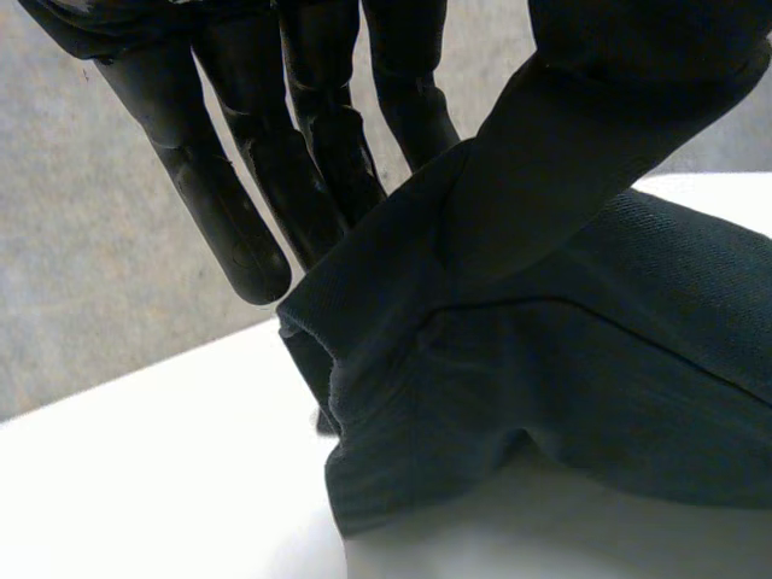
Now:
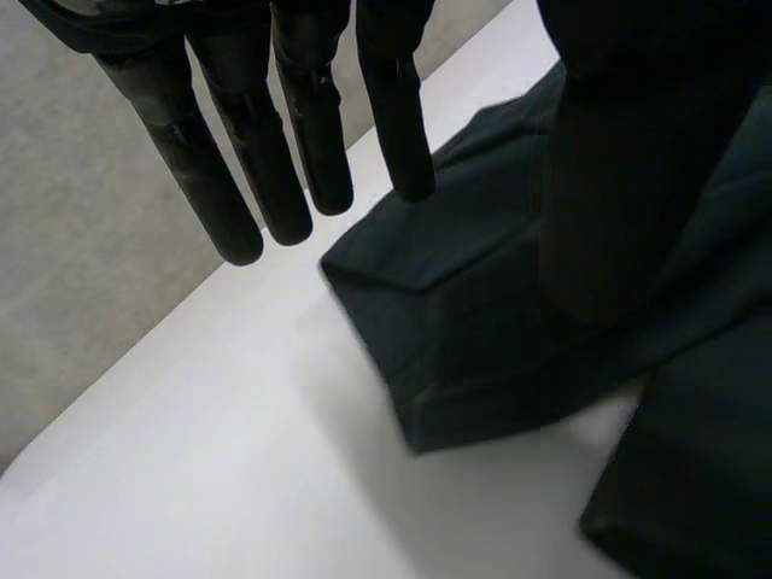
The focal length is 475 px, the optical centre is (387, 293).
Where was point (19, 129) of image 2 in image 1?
[121, 193]
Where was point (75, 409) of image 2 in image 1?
[49, 411]
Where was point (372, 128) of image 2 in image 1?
hidden
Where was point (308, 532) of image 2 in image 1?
out of view
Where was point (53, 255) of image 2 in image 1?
[97, 285]
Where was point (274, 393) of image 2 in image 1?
[205, 472]
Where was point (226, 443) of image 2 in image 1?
[154, 496]
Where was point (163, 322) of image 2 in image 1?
[152, 367]
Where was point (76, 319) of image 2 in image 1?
[88, 339]
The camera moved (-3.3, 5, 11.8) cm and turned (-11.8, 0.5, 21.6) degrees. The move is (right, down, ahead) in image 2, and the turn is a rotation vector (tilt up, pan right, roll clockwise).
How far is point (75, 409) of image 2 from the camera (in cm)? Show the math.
In image 1: (49, 411)
Lens distortion: small
With the camera's turn undone = (49, 411) rotated by (11.8, -0.5, -21.6) degrees = (108, 423)
Parallax in x = 108 - 75 = 33 px
Pixels from centre = 108 - 387 = -279 px
Depth = (focal length * move right - pixels from centre * move ahead) / parallax = (475 * (-3.3) - (-279) * 11.8) / 33 = (-1567.5 - (-3292.2)) / 33 = 1724.7 / 33 = 52.3 cm
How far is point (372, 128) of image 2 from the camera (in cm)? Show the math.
In image 1: hidden, so can't triangulate
Depth ≈ 62.1 cm
